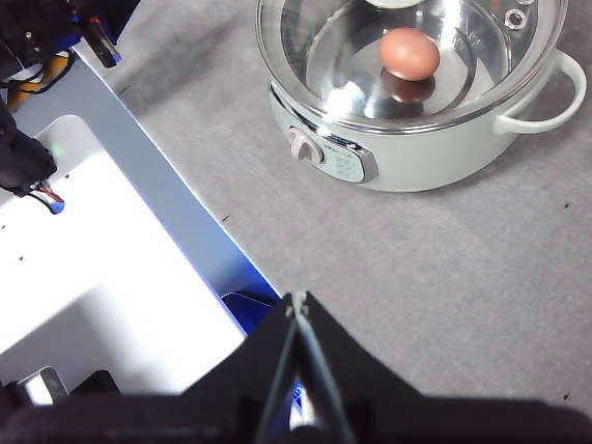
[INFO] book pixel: Not visible
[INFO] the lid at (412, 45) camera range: 41.6 cm
